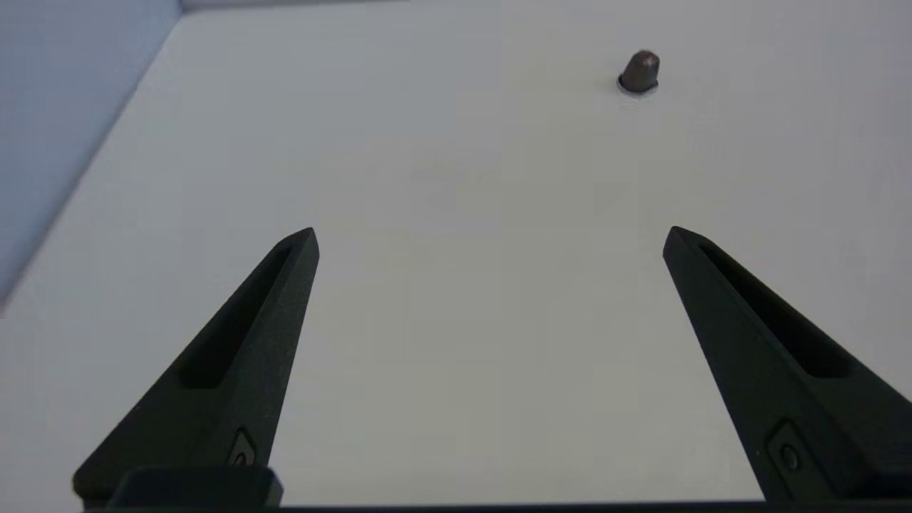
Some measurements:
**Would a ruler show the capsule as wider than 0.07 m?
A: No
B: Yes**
A

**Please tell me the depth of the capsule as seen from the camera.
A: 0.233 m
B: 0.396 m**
B

